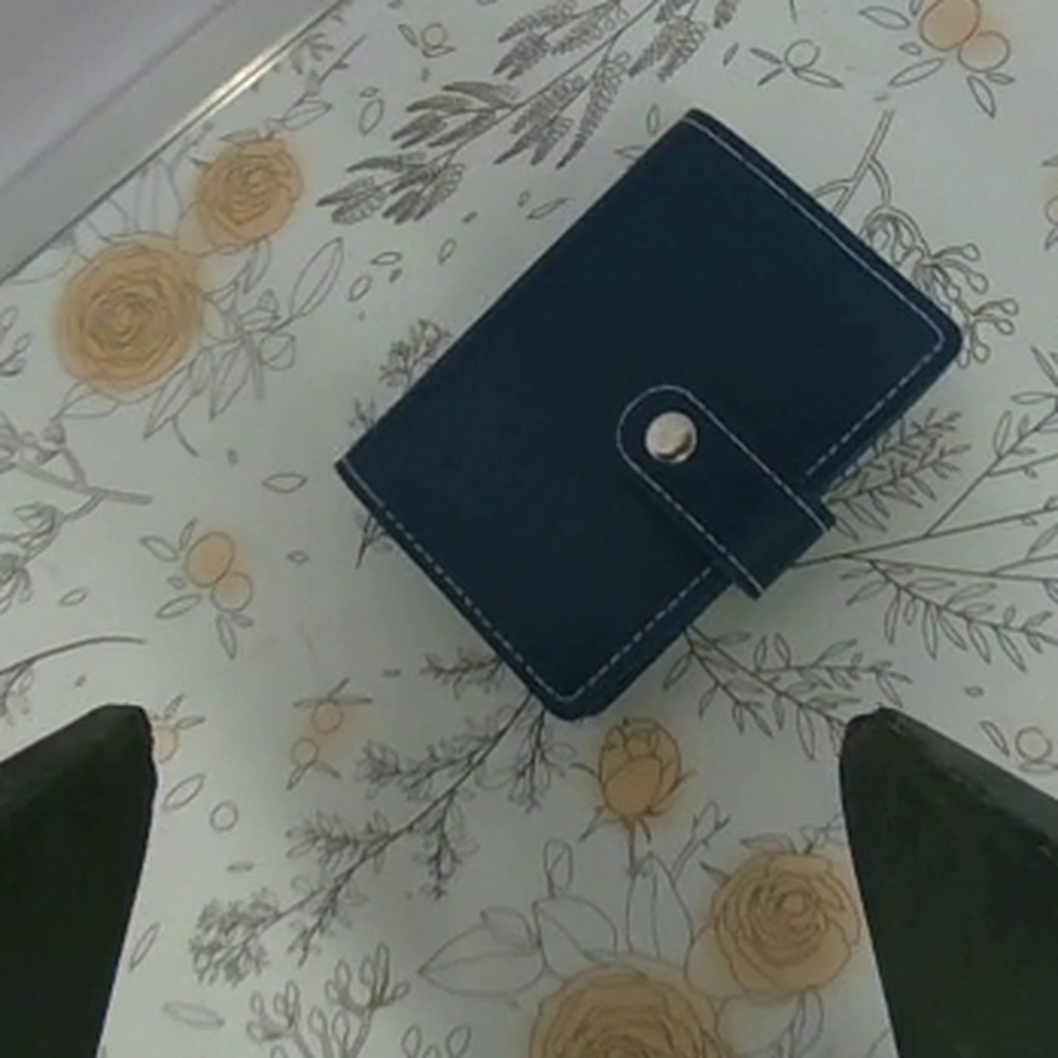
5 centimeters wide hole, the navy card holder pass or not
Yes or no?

no

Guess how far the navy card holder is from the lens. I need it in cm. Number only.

25.4

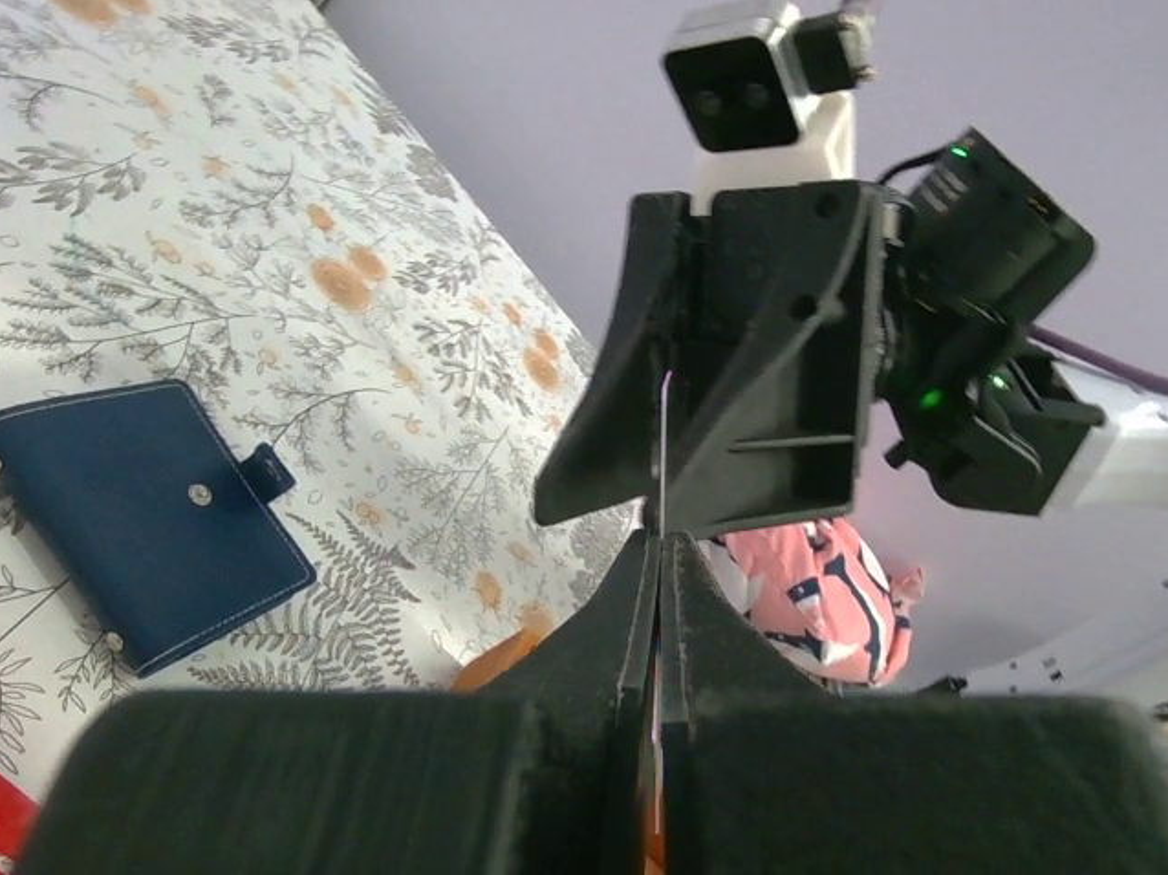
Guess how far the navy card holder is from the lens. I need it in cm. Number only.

28.8

